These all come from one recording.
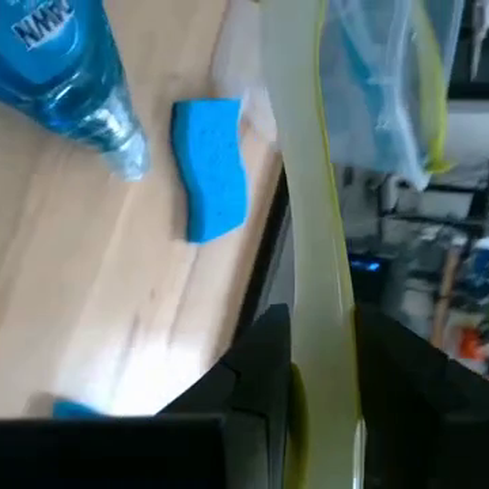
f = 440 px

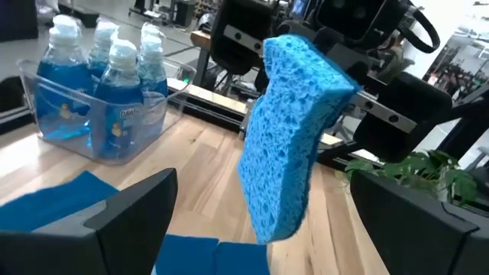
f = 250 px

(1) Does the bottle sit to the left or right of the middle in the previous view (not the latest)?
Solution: left
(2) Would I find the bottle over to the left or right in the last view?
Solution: left
